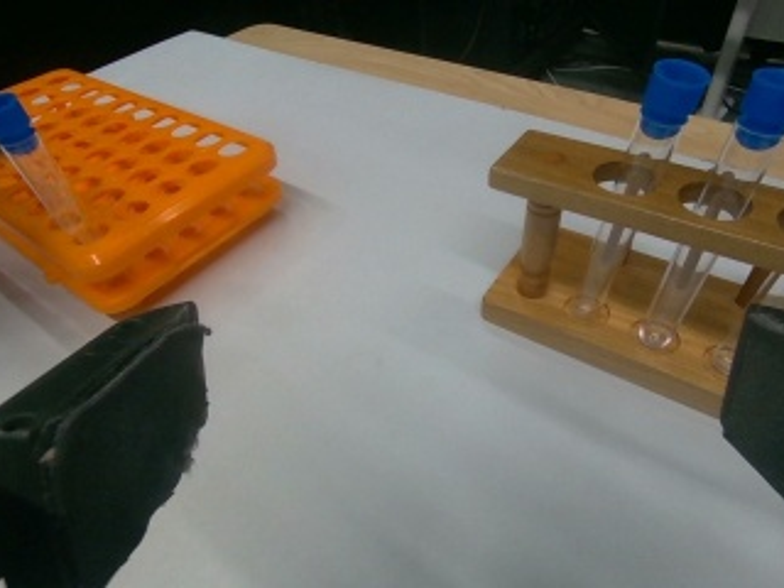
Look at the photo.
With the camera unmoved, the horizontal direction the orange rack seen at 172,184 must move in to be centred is right.
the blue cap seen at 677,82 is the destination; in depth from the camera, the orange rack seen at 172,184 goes closer
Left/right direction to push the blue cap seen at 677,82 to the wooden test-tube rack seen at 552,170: left.
